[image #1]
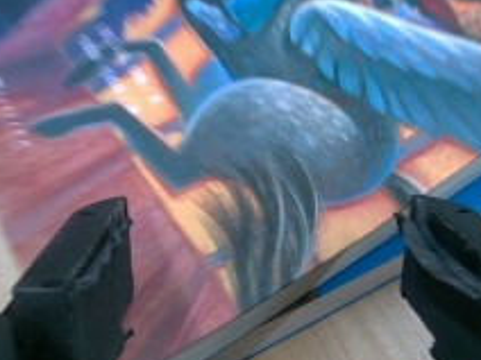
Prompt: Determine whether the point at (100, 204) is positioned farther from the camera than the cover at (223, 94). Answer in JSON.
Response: {"result": false}

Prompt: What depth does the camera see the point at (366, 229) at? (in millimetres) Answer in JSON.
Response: {"result_mm": 116}

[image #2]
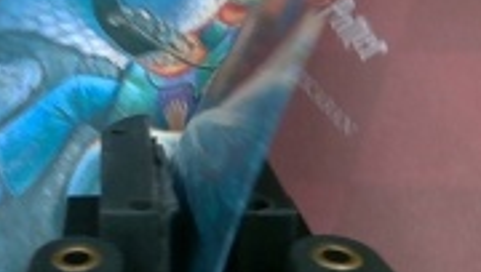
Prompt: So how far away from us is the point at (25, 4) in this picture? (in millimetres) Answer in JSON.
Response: {"result_mm": 149}

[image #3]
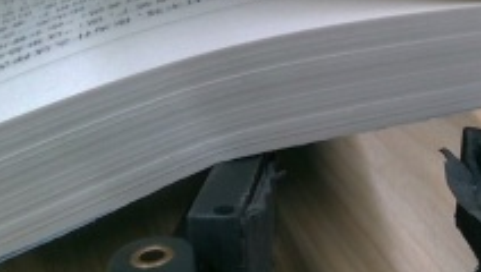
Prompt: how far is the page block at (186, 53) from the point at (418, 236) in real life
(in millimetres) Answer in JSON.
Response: {"result_mm": 95}

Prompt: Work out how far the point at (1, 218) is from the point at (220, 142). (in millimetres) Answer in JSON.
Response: {"result_mm": 45}

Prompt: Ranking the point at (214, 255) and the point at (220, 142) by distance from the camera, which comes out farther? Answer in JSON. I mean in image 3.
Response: {"result": "point at (220, 142)"}

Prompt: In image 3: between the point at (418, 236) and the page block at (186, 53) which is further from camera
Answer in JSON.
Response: {"result": "point at (418, 236)"}

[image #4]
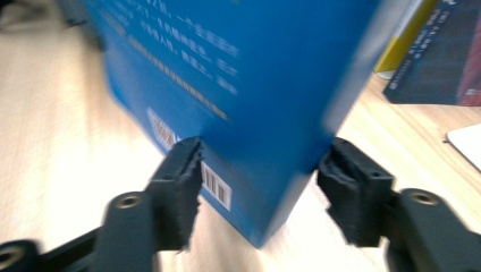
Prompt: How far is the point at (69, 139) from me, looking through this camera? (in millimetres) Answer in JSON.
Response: {"result_mm": 175}

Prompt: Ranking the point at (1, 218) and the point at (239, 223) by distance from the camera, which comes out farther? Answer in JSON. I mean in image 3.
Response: {"result": "point at (1, 218)"}

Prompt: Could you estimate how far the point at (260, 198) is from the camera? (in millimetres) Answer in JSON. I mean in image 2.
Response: {"result_mm": 81}

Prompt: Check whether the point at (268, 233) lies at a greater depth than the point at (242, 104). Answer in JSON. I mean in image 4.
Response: {"result": true}

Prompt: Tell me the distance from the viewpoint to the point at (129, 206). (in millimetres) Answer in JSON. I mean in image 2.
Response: {"result_mm": 75}

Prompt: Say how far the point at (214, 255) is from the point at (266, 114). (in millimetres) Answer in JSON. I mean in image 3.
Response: {"result_mm": 37}

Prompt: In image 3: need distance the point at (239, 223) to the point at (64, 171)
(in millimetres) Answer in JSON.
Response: {"result_mm": 47}

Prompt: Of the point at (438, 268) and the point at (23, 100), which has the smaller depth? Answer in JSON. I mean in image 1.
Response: {"result": "point at (438, 268)"}

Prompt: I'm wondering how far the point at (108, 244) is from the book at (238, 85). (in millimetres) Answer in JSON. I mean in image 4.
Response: {"result_mm": 48}

